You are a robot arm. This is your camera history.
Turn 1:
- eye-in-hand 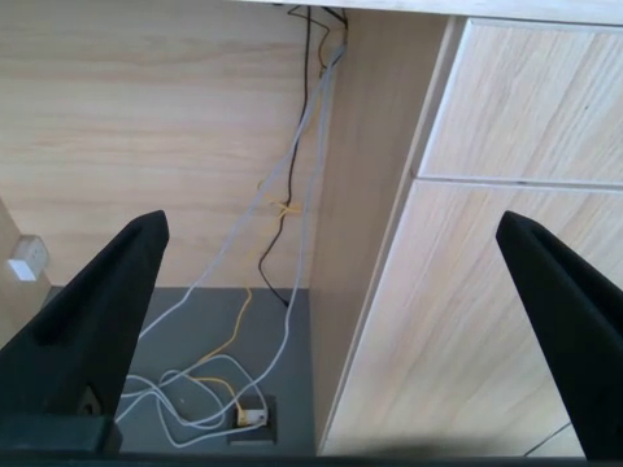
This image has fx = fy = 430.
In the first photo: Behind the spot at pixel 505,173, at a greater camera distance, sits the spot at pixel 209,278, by 83.5 centimetres.
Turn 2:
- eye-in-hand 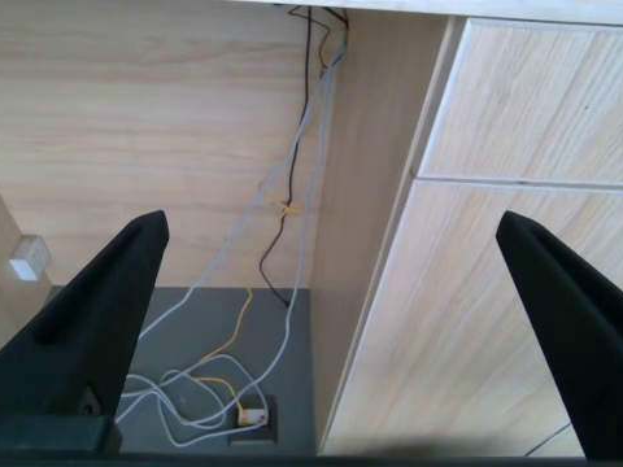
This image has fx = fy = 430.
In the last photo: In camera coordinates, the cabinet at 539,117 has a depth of 32.0 centimetres.
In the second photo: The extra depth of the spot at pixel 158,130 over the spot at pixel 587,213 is 48.6 centimetres.
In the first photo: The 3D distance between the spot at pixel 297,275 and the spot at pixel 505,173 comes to 86.7 centimetres.
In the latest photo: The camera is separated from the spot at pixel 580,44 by 28.4 centimetres.
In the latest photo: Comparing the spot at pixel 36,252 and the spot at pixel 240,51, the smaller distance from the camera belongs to the spot at pixel 240,51.
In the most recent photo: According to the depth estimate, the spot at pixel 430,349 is 55.1 centimetres from the camera.
